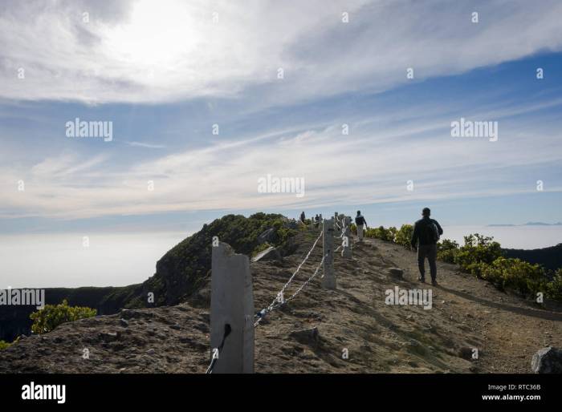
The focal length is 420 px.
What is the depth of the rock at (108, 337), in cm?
518.4
